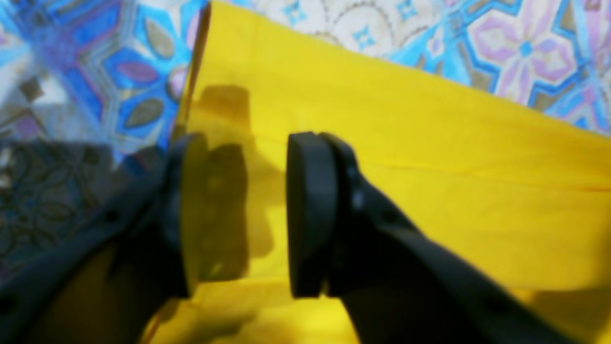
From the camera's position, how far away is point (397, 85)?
0.20 meters

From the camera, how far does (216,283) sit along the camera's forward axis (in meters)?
0.17

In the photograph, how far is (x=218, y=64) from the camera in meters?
0.16

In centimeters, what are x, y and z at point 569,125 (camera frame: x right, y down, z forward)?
(15.1, -2.6, 24.1)

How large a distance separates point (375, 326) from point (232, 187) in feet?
0.30

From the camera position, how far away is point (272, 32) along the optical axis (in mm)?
169

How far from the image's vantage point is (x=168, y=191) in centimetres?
8.9

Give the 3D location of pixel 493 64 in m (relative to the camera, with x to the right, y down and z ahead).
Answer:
(0.101, -0.058, 0.224)

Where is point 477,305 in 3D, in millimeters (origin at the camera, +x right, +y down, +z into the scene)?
(27, 22, 65)

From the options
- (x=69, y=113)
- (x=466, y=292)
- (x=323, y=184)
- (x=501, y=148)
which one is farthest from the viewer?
(x=501, y=148)

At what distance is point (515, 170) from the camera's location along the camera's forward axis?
23.3cm

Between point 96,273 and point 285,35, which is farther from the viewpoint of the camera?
point 285,35

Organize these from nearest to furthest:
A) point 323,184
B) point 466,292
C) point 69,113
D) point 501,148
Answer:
1. point 466,292
2. point 323,184
3. point 69,113
4. point 501,148

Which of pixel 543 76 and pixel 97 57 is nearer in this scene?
pixel 97 57

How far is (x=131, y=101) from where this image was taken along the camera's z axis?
0.15m

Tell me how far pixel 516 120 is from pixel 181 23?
0.596 feet

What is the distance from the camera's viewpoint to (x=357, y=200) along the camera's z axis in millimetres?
93

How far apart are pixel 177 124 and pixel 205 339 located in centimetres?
9.8

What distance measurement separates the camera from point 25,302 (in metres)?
0.06

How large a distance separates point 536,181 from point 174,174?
22.1 cm

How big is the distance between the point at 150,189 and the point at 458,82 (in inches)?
7.03

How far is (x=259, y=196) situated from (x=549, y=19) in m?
0.20

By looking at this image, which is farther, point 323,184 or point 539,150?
point 539,150
